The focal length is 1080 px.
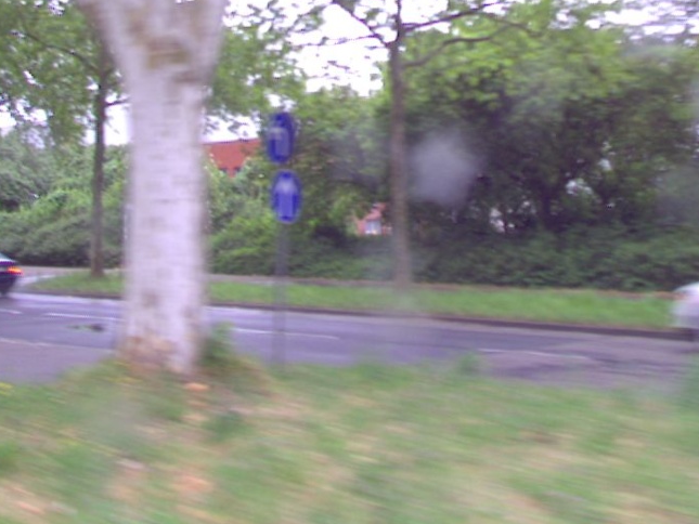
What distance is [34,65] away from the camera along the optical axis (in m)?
36.5

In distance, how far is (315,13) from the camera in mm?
25057

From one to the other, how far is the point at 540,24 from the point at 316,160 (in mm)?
10157

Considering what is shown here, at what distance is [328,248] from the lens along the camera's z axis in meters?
40.5

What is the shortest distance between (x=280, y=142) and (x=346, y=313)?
37.8 feet

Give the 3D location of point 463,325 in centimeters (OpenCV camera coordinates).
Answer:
(220, 119, 2091)

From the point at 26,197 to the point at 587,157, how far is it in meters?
43.8

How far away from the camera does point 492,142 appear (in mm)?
32886

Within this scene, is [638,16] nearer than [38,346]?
No

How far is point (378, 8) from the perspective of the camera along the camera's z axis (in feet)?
91.0

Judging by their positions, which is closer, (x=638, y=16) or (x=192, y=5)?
(x=192, y=5)

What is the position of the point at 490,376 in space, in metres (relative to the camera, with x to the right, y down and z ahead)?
(1.23, 0.96, 9.36)

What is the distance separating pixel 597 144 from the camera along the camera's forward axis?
31.8 metres

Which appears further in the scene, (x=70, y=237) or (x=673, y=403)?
(x=70, y=237)

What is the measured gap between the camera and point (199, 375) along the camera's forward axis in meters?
8.89

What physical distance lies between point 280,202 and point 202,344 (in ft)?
10.6

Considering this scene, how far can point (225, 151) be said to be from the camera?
58.6m

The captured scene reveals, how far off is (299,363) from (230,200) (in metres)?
39.6

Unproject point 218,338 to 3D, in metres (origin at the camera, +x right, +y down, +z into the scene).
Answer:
(-1.06, 0.60, 8.91)

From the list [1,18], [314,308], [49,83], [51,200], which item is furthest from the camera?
[51,200]

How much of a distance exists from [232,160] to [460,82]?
2992 centimetres

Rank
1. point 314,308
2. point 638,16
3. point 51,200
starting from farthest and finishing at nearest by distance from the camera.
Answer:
point 51,200 → point 314,308 → point 638,16

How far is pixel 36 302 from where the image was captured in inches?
1187
